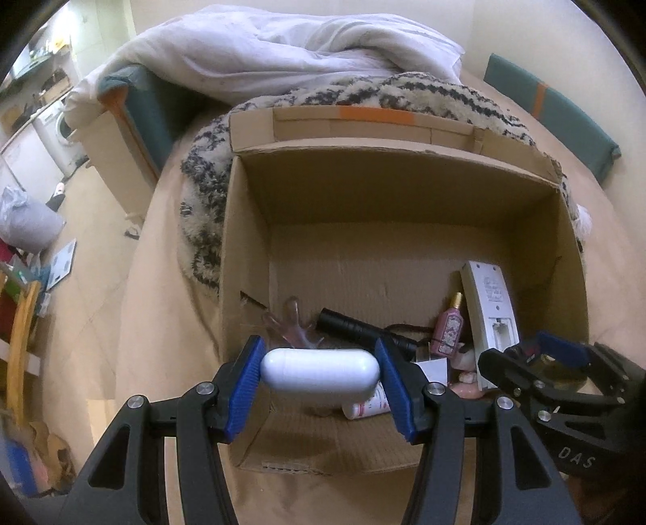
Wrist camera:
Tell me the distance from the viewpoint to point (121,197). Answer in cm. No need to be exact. 67
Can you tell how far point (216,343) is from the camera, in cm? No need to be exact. 21
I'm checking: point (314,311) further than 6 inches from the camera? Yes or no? Yes.
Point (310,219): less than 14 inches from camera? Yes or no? Yes.
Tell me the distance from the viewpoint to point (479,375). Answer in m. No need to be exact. 0.17
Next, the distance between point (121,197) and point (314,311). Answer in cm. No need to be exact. 91
